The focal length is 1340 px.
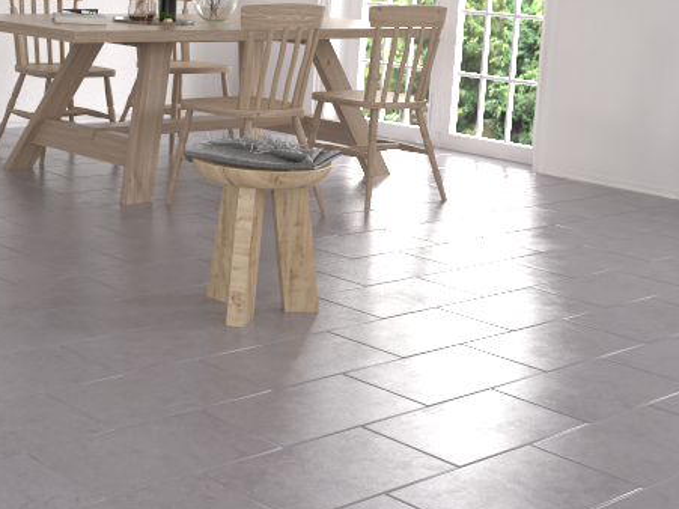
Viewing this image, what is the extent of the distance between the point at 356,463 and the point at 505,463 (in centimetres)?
34

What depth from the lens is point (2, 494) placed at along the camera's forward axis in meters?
2.71

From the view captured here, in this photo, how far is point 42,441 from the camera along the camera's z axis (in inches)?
118

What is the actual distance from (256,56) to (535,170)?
5.30ft

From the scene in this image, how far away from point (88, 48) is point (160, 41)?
30.1 inches

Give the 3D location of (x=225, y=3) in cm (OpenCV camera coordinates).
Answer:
(-55, -120, 633)

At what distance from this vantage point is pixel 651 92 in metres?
6.74

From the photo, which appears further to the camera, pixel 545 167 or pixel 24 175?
pixel 545 167

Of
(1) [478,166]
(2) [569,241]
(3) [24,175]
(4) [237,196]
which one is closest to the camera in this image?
(4) [237,196]

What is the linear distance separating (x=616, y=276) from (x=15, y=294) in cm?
219

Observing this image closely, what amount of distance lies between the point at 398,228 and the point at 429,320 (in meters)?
1.38

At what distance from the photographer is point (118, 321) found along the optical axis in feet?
13.0

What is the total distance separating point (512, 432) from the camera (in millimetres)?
3317

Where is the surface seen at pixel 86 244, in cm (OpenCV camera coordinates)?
(-94, -3, 490)

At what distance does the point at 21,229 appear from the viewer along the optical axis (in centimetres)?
507

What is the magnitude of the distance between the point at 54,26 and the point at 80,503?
323 cm

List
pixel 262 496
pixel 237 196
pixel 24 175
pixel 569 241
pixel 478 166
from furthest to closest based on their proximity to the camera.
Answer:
pixel 478 166 > pixel 24 175 > pixel 569 241 > pixel 237 196 > pixel 262 496

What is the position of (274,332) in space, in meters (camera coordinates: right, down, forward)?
(-0.19, 0.23, 3.99)

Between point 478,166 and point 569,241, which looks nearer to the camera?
point 569,241

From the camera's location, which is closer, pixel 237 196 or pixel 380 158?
pixel 237 196

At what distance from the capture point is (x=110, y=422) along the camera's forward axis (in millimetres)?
3159

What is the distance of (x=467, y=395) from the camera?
141 inches

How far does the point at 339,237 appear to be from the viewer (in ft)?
17.5
